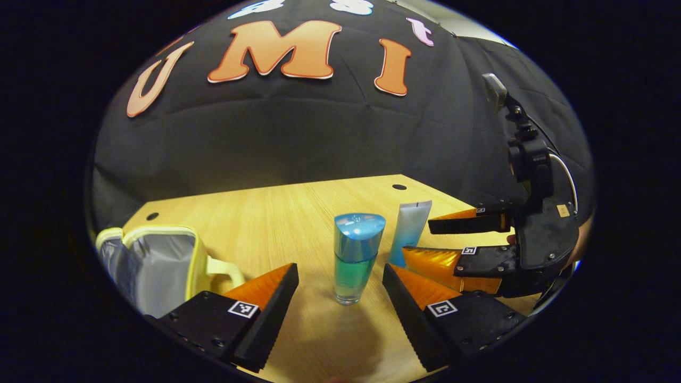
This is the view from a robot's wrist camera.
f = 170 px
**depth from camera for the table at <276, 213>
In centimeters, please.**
Roughly 37.7 cm from the viewpoint.

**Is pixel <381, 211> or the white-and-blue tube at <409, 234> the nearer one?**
Should be the white-and-blue tube at <409, 234>.

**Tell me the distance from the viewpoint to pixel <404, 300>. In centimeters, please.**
8.7 cm from the camera.

